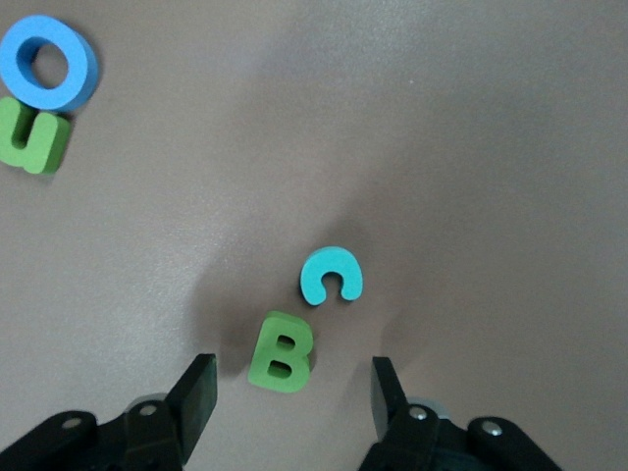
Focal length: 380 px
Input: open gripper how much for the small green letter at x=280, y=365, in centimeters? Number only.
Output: 2.2
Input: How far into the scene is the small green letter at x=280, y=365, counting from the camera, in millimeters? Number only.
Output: 162
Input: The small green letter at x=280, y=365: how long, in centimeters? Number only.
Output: 3.2
